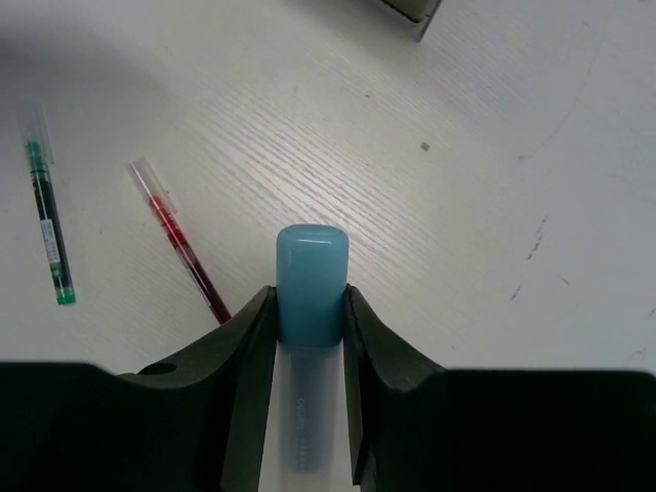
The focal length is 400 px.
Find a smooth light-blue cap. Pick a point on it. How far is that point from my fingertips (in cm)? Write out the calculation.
Where the fingertips would meet: pixel (311, 296), depth ≈ 14.9 cm
Smooth light-blue cap: pixel (311, 251), depth ≈ 13.0 cm
Forward = object depth - fingertip depth = 13.0 - 14.9 = -1.9 cm
Right of the fingertips ≈ 0.1 cm
Down from the fingertips ≈ -1.7 cm
Total distance = √(forward² + right² + down²) = √((-1.9)² + 0.1² + (-1.7)²) = 2.6 cm
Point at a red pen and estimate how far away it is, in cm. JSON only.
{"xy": [147, 181], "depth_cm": 28.0}
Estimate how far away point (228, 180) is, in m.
0.284
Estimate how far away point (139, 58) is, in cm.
28.1
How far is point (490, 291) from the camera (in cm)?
29.6
